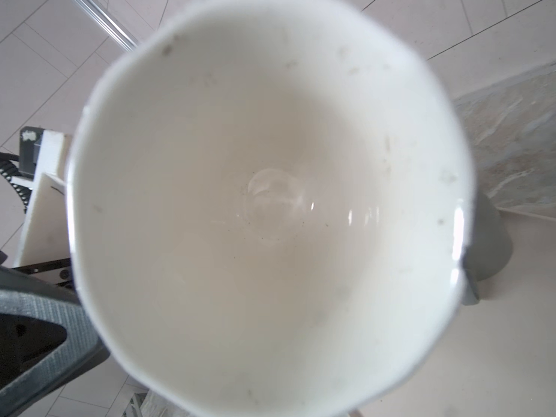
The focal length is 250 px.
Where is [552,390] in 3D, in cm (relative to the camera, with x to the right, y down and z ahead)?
(21.1, 13.1, 19.5)

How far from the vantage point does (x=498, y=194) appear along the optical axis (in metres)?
0.31

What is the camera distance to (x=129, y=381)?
641 mm

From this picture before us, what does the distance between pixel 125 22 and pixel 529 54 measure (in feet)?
2.74

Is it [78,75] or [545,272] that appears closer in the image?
[545,272]

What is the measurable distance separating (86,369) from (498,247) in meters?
0.33

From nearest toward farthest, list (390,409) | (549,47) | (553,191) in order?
(390,409), (553,191), (549,47)

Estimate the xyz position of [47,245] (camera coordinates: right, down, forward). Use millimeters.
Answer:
(-150, 22, 157)

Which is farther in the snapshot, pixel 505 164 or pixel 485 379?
pixel 505 164

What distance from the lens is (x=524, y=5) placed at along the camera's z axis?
1.167ft

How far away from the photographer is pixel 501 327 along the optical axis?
236mm

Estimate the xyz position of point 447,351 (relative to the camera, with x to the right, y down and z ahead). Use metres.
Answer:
(0.169, 0.134, 0.251)

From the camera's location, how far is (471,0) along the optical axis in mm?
372

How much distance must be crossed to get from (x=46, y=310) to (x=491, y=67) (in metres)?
0.58

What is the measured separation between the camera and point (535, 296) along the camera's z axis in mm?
233

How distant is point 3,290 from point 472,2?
553mm

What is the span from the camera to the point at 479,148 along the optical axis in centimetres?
36.4

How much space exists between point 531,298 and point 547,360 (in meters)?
0.05

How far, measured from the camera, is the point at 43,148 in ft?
0.50

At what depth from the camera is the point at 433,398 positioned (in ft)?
0.78

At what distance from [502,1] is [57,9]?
2.934ft

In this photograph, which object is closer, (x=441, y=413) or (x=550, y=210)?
(x=441, y=413)

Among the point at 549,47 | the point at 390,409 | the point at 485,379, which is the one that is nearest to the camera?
the point at 485,379
